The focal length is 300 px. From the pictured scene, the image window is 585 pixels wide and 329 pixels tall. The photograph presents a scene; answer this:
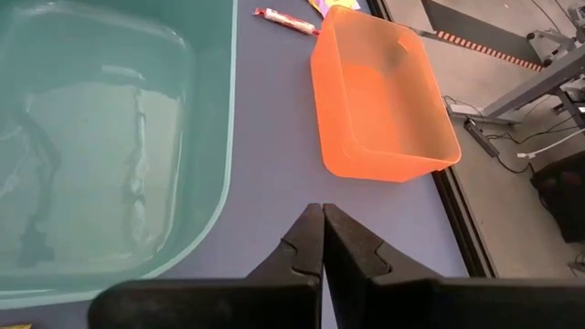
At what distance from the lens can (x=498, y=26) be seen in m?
2.796

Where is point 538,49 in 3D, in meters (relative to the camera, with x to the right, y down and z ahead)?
(2.413, -1.146, 2.897)

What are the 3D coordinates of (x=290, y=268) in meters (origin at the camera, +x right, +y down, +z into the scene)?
(-0.001, 0.021, 0.062)

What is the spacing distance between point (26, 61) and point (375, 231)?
334mm

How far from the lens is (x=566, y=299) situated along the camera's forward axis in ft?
0.116

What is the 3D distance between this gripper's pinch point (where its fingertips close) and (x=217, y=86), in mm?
131

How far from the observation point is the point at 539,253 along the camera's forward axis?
5.341 ft

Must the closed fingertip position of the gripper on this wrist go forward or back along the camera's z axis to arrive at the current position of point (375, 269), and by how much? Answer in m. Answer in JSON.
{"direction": "back", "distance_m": 0.047}

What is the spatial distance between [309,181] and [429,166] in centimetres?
11.5

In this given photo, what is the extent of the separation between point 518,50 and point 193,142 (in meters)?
3.457

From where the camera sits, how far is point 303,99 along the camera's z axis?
1.106 ft

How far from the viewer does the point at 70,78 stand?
9.48 inches

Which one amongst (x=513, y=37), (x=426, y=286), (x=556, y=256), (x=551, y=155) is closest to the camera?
(x=426, y=286)

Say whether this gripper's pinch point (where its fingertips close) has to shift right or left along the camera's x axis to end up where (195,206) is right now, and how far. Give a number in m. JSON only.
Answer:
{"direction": "left", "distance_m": 0.084}

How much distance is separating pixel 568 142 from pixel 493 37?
112.7cm

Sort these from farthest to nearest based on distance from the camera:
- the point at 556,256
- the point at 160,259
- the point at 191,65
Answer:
the point at 556,256, the point at 191,65, the point at 160,259

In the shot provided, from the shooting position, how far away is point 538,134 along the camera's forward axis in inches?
83.74

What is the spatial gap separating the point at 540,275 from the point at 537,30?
269.2cm

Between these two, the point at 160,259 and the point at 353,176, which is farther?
the point at 353,176

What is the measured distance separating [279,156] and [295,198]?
4.5 centimetres

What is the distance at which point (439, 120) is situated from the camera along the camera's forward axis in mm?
317

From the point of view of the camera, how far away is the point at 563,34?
3.076m

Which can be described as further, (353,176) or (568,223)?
(568,223)

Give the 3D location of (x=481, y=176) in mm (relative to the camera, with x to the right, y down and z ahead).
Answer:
(1096, 64, 1726)

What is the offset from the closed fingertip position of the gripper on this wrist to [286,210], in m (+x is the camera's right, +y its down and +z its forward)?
(-0.018, 0.022, 0.160)

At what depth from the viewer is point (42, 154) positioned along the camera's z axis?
21.0cm
